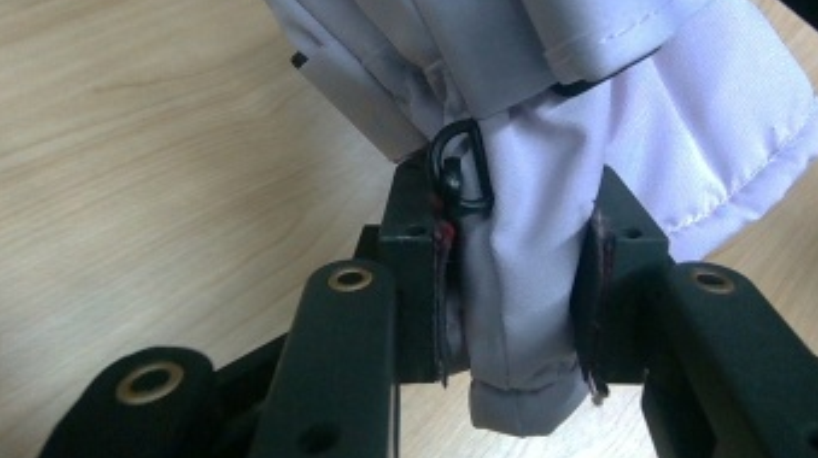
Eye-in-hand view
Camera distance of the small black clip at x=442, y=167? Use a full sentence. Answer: The camera is separated from the small black clip at x=442, y=167 by 8.7 centimeters.
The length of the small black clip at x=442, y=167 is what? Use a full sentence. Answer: Physically, the small black clip at x=442, y=167 is about 1.5 centimeters in length.
